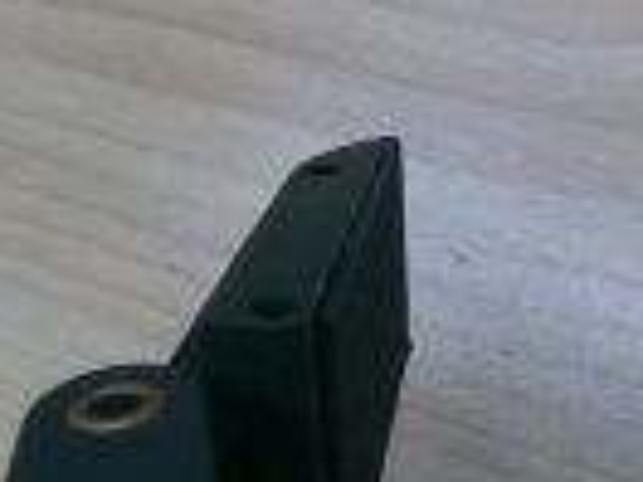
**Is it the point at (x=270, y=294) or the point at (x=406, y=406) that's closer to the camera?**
It looks like the point at (x=270, y=294) is nearer.

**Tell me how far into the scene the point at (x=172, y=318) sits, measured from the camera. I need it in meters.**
Close to 0.129 meters.

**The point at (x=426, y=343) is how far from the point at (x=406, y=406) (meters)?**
Straight line: 0.008 meters.

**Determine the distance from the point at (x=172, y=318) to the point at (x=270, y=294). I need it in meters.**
Close to 0.055 meters.

